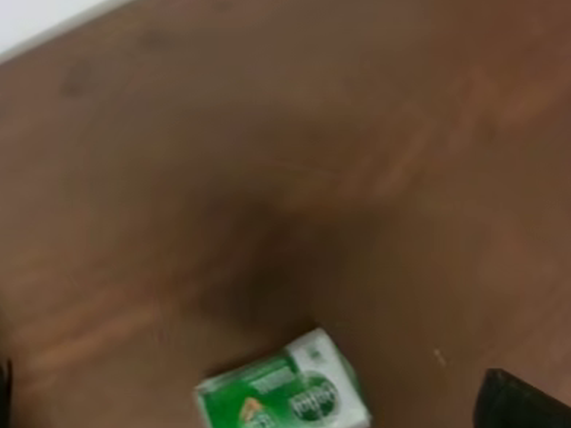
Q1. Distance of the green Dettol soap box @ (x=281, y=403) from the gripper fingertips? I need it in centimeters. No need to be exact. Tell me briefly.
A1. About 18 centimetres.

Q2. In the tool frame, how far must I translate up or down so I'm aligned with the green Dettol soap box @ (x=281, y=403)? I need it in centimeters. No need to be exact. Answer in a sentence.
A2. Move the gripper 13 centimetres down.

